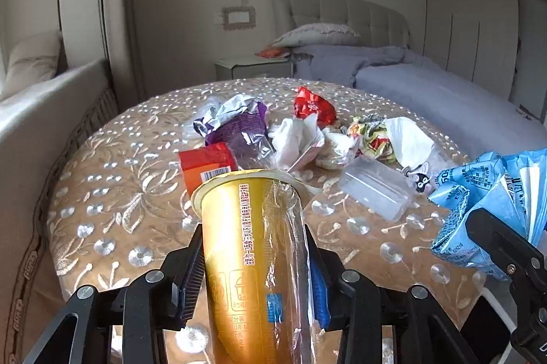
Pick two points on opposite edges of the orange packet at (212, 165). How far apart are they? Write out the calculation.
Physical span ~ 5.7 cm
Opposite edges: (182, 175), (234, 158)
Span in the image = sqrt((234 - 182)**2 + (175 - 158)**2) = 55 px
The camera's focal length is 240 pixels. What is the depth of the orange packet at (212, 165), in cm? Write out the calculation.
Depth = focal length * physical span / span in the image = 240 * 5.7 / 55 = 24.9 cm
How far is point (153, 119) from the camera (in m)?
0.47
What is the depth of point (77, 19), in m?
0.83
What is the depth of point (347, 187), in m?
0.27
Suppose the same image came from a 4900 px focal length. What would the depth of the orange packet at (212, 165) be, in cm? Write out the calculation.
Depth = focal length * physical span / span in the image = 4900 * 5.7 / 55 = 507.8 cm
